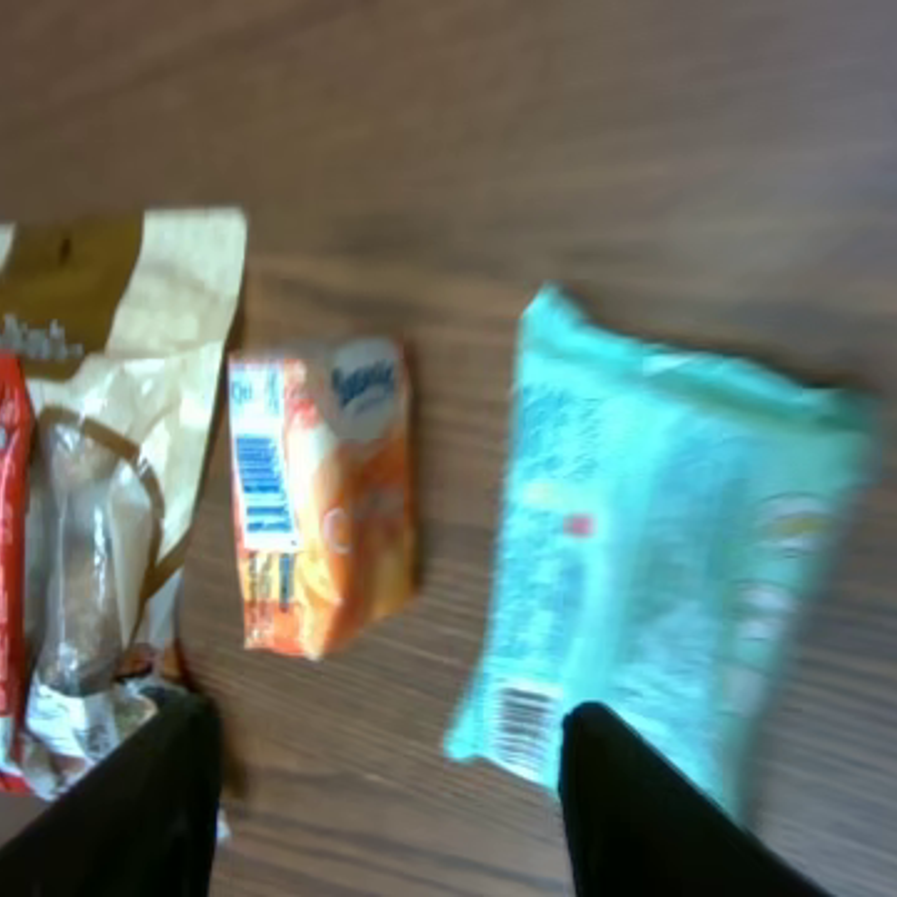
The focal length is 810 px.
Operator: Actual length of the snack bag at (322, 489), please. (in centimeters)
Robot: about 7.3 cm
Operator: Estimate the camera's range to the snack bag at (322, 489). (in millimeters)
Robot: about 190 mm
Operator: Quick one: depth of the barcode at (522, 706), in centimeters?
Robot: about 20.1 cm
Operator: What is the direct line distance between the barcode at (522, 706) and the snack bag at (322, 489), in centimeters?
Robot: about 7.4 cm
